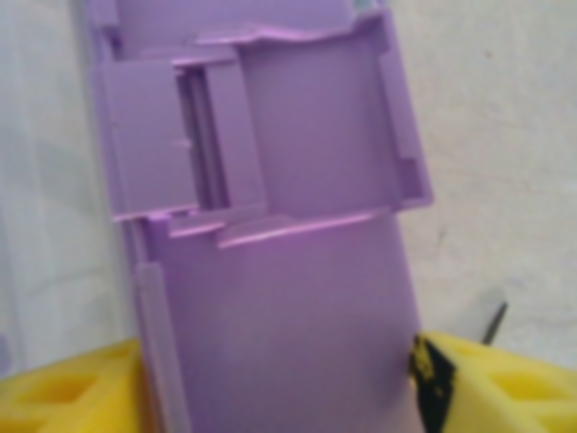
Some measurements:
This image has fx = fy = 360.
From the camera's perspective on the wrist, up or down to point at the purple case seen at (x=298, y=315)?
Up.
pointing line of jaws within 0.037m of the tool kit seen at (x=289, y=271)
Yes.
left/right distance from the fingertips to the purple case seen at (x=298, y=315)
Right 0.002m.
